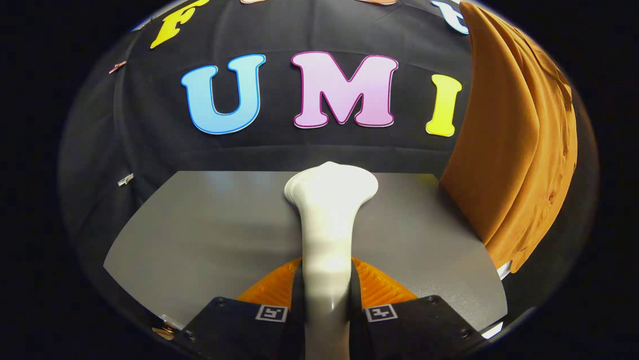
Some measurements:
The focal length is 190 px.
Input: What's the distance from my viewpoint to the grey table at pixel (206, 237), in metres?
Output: ~0.175 metres
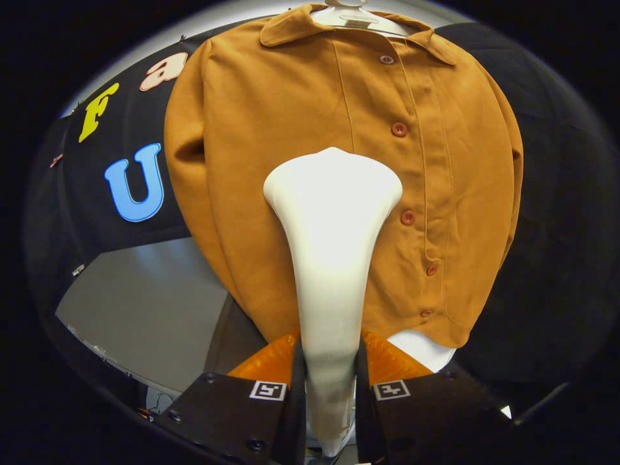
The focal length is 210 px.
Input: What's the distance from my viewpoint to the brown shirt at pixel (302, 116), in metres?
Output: ~0.160 metres
